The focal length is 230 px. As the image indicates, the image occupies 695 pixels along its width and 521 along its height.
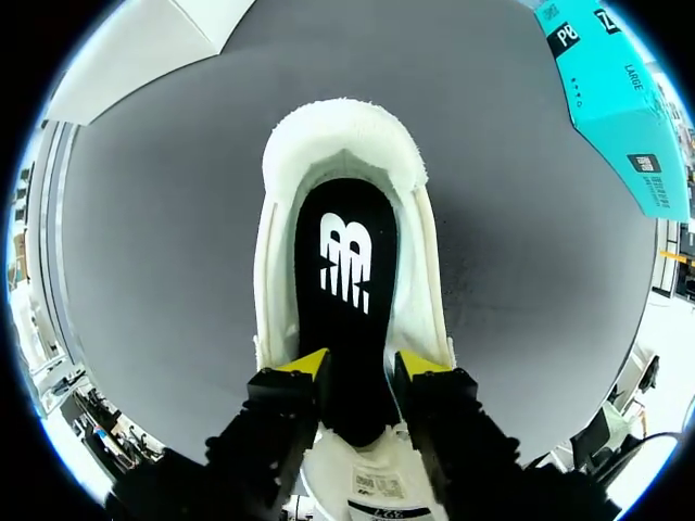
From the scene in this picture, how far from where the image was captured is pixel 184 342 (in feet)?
0.59

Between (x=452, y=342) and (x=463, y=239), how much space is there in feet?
0.31

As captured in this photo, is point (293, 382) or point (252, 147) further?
point (252, 147)

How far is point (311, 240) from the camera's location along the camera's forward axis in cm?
12.3

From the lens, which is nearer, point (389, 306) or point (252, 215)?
point (389, 306)

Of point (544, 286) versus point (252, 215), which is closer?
point (252, 215)

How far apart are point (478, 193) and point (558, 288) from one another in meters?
0.16

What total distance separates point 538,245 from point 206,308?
0.32 metres

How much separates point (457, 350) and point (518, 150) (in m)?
0.20

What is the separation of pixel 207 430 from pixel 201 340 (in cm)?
18.7

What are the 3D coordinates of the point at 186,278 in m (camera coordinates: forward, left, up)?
(0.165, 0.165, -0.011)

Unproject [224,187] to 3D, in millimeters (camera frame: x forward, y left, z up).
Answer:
(152, 113, 65)

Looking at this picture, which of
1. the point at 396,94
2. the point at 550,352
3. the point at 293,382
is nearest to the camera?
the point at 293,382

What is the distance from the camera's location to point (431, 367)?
0.278ft

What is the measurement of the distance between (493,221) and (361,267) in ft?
0.41

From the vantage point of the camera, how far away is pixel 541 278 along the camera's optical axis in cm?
18.5

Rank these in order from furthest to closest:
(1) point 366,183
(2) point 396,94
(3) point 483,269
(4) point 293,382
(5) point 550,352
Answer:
(5) point 550,352 > (3) point 483,269 > (2) point 396,94 > (1) point 366,183 > (4) point 293,382

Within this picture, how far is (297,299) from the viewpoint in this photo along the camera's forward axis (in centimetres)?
12.8

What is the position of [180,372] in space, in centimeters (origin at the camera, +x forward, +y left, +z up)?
(18.8, 22.3, -12.9)

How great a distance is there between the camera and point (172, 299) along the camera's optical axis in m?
0.17

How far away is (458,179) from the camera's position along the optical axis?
161mm

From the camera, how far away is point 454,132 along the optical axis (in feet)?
0.50

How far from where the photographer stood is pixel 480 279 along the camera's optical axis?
0.591 feet
